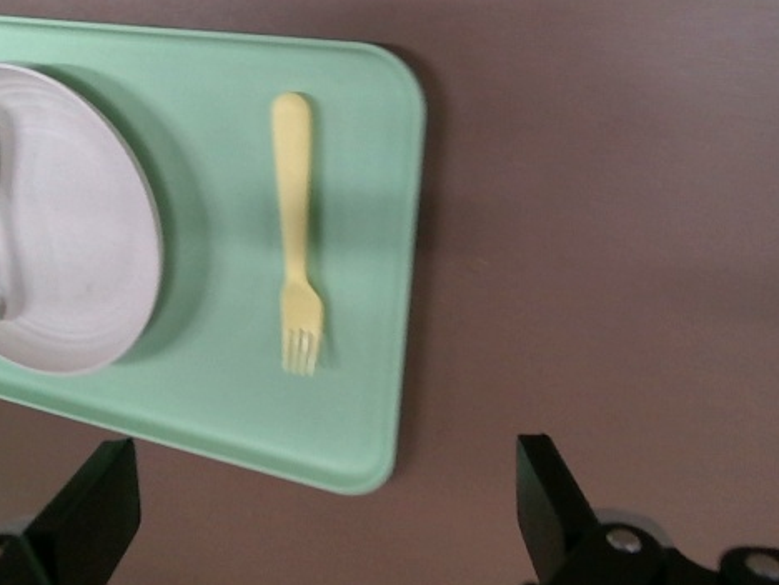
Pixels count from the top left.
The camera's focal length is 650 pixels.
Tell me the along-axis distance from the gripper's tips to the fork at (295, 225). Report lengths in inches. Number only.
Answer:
7.8
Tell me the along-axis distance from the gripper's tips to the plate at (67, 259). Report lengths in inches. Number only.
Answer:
9.9
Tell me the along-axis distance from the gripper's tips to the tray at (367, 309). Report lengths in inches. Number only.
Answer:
7.7
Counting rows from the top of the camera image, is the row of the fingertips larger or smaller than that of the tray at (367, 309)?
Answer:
larger
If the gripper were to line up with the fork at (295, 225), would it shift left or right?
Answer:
left
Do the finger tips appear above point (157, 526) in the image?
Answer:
yes
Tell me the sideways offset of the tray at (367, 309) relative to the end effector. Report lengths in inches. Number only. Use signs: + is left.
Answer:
-0.4
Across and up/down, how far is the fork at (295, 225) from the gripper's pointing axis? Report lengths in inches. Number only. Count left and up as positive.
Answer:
[1.1, 1.1]
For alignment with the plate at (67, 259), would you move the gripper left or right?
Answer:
left
